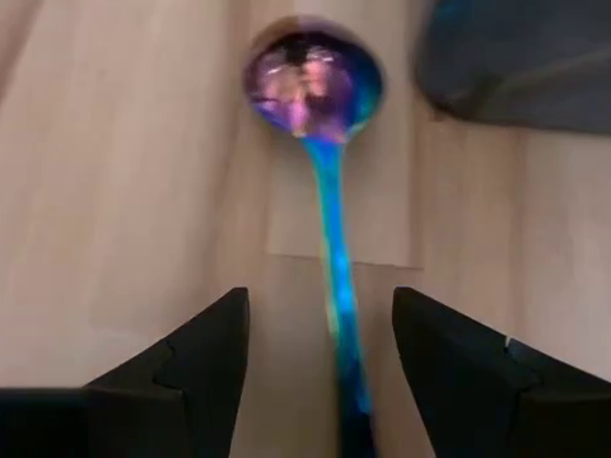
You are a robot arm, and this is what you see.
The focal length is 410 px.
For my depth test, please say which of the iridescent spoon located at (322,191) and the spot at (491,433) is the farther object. The iridescent spoon located at (322,191) is the farther one.
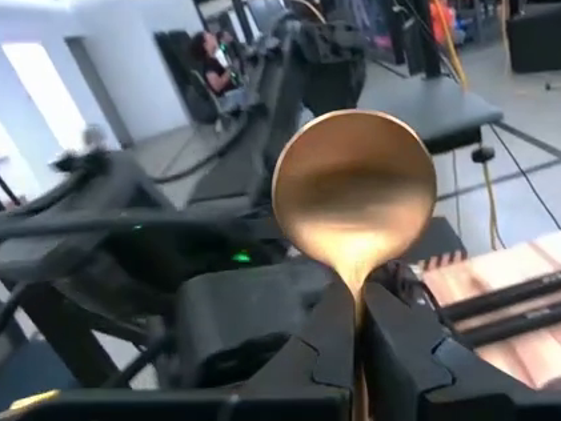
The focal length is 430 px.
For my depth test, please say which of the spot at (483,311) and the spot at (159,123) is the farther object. The spot at (159,123) is the farther one.
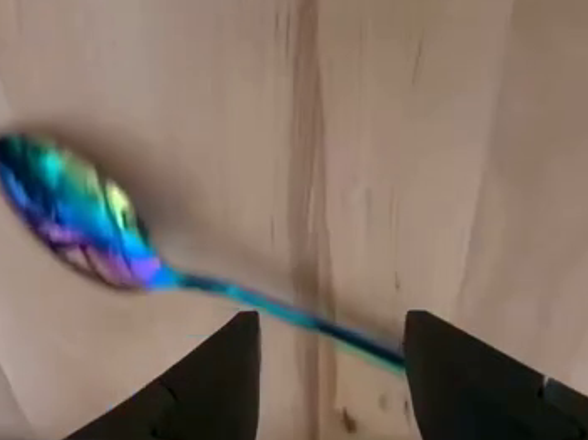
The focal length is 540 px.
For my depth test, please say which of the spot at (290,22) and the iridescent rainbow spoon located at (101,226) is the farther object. The iridescent rainbow spoon located at (101,226) is the farther one.
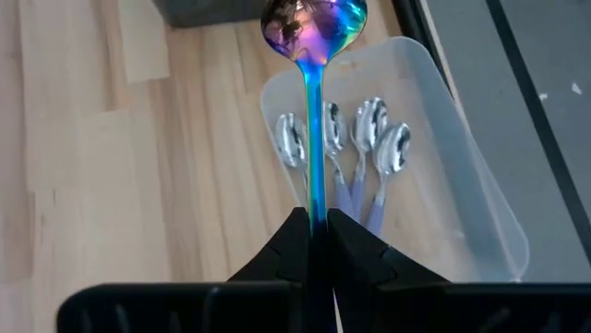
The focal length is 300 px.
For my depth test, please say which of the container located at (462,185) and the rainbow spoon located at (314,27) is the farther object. The container is the farther one.
